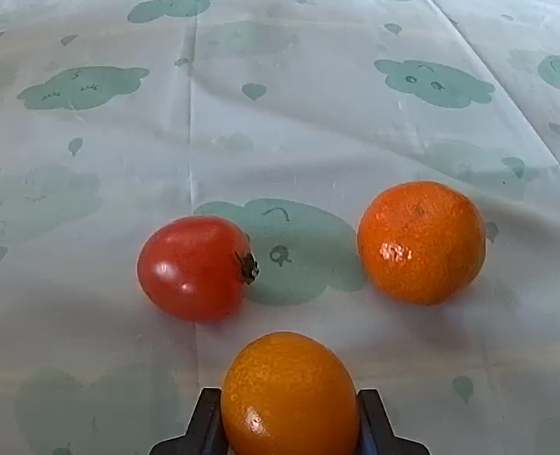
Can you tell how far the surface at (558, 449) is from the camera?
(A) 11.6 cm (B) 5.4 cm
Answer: A
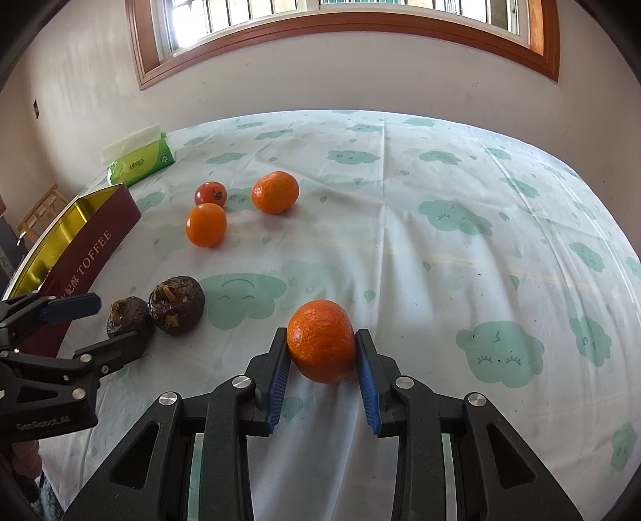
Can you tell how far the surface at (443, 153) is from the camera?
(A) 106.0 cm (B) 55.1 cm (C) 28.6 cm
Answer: C
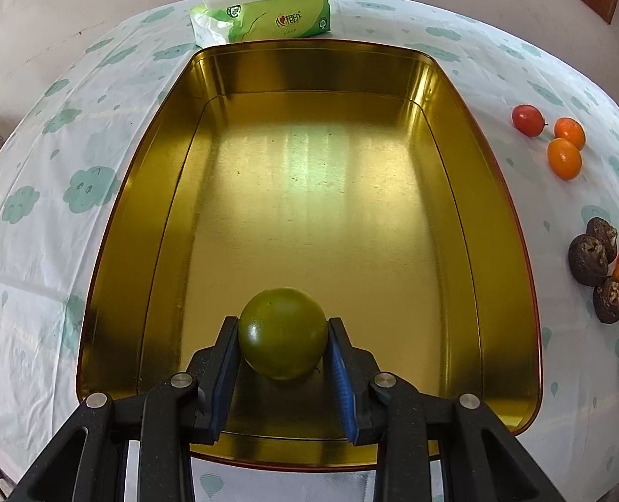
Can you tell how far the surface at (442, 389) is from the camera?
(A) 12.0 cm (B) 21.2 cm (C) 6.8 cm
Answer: A
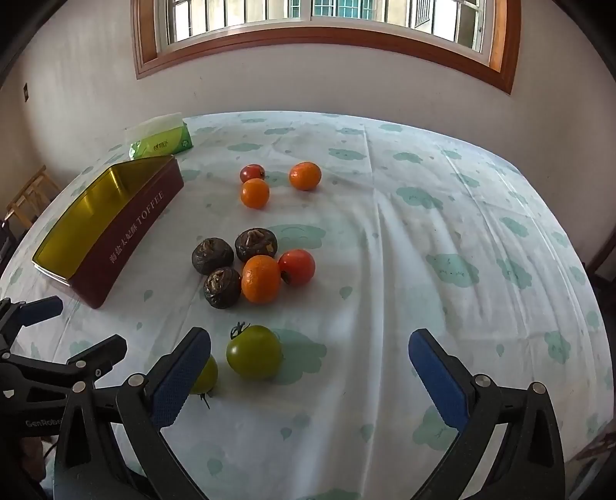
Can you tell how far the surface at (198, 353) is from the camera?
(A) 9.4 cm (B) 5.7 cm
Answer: A
